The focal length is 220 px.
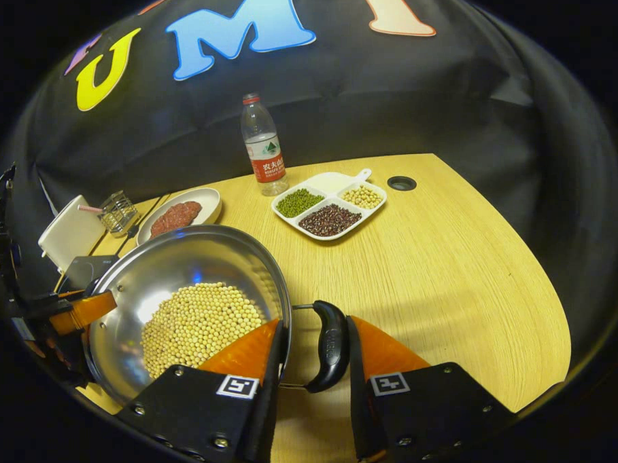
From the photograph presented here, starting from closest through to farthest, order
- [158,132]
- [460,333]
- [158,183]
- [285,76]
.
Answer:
[460,333]
[285,76]
[158,132]
[158,183]

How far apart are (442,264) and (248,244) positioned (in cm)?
22.4

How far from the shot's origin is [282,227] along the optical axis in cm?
33.9

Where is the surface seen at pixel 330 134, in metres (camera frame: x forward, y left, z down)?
(0.455, -0.048, -0.254)

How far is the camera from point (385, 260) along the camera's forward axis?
0.25m

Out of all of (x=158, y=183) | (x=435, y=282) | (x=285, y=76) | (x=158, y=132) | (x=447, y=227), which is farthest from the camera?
(x=158, y=183)

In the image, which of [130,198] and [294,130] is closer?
[294,130]

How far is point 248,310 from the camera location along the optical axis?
0.20m

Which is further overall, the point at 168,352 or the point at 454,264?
the point at 454,264

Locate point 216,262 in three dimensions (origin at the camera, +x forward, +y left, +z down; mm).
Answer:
(233, 107, 40)

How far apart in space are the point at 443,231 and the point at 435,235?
0.02 m

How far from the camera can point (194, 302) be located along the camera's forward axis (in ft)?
0.70

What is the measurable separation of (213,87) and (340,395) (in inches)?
24.94

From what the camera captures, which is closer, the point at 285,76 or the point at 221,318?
the point at 221,318

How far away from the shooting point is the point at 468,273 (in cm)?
20.5

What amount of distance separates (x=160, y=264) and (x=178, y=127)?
42.2cm

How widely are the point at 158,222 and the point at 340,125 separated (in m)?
0.47

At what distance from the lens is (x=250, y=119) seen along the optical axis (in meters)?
0.32

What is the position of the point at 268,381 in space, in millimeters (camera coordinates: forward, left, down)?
(71, 17, 73)

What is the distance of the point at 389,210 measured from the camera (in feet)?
1.06

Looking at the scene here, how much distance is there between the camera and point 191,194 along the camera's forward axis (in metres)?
0.46

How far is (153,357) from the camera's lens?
152 millimetres

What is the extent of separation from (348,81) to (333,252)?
41.2 cm
